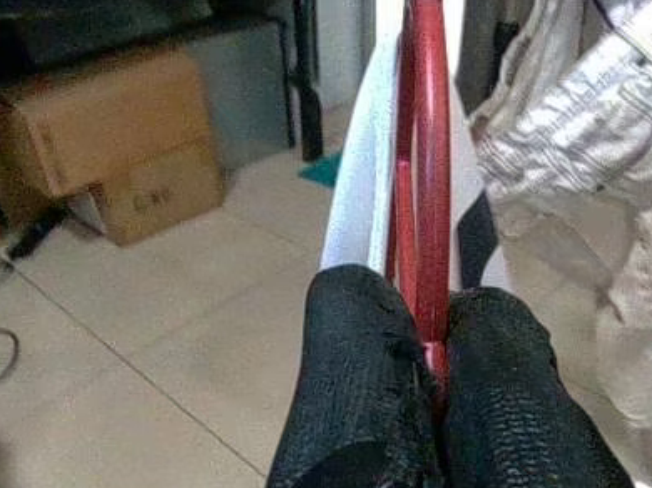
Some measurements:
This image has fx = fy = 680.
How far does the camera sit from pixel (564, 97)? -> Roughly 25 inches.
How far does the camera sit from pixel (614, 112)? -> Roughly 23 inches.
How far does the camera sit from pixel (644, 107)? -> Roughly 23 inches.
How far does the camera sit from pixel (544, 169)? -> Roughly 26 inches.
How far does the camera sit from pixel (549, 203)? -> Roughly 27 inches.
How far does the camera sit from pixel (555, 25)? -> Roughly 29 inches.
